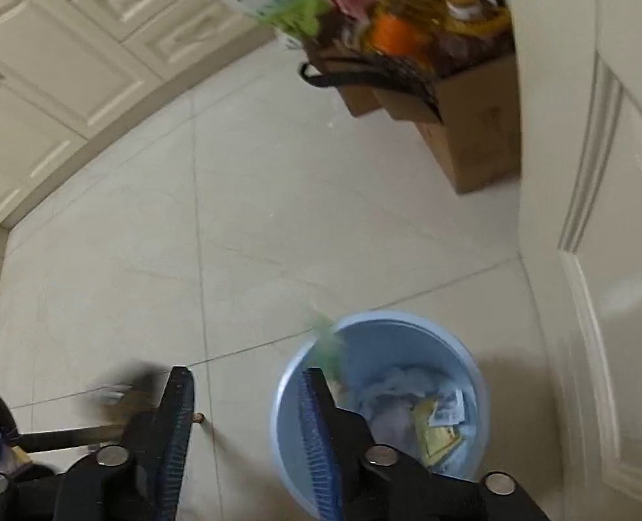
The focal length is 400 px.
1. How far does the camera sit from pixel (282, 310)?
about 82 cm
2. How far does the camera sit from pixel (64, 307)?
about 114 cm
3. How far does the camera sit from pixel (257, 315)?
about 84 cm
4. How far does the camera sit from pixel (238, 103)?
about 113 cm
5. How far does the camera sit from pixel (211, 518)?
about 69 cm
